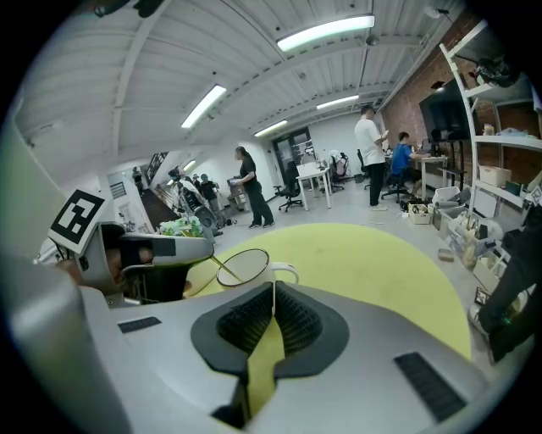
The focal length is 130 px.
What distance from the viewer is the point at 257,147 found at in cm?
497.1

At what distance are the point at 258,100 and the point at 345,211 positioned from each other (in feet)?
11.89

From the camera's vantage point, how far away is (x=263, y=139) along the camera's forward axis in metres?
5.37

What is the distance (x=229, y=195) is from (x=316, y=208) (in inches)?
144.00

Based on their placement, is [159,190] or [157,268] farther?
[159,190]

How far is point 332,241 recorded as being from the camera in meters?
0.35

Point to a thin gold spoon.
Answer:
(224, 267)

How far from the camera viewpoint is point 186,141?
3.33m

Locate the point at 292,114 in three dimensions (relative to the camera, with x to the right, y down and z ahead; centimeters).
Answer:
(66.7, -365.4, 377.8)

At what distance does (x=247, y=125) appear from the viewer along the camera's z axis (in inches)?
162.88

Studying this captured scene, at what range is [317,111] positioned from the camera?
12.748ft

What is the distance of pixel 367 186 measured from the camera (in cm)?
323.3

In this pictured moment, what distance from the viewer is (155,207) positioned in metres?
5.21

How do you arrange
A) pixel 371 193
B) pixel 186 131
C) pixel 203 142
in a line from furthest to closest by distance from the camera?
pixel 203 142 > pixel 186 131 > pixel 371 193

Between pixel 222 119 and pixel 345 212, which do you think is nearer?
pixel 345 212

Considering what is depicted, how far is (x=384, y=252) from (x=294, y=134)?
6427mm

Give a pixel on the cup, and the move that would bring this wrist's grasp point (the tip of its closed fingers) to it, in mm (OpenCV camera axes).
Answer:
(246, 266), offset (-36, 24, 89)

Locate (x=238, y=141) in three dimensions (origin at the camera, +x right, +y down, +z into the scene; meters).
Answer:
(-1.285, -2.797, 4.195)

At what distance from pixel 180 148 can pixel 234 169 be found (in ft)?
6.57
